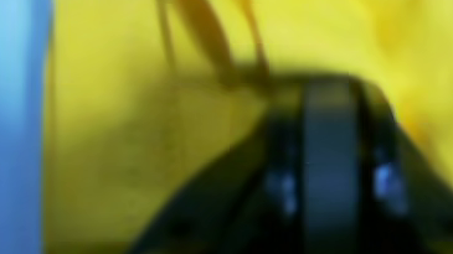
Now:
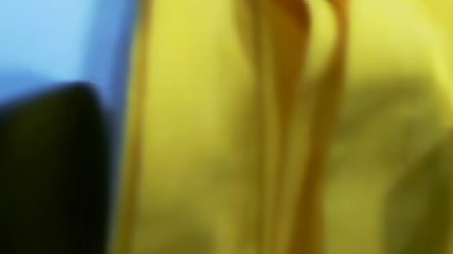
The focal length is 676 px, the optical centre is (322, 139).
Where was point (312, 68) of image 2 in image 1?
[236, 64]
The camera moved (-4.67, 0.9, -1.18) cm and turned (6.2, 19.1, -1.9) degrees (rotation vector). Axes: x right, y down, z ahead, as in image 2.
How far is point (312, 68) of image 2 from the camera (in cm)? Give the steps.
Same point in image 1: (236, 64)
Lens distortion: small
Without the rotation = (236, 64) rotated by (-6.2, -19.1, 1.9) degrees = (-10, 127)
Parallax in x = -10 - 312 = -322 px
Pixels from centre = -10 - 322 = -332 px
Depth = (focal length × move right - pixels from centre × move ahead) / parallax = (676 × (-4.67) - (-332) × (-1.18)) / (-322) = (-3156.92 - 391.76) / (-322) = -3548.68 / (-322) = 11.0 cm
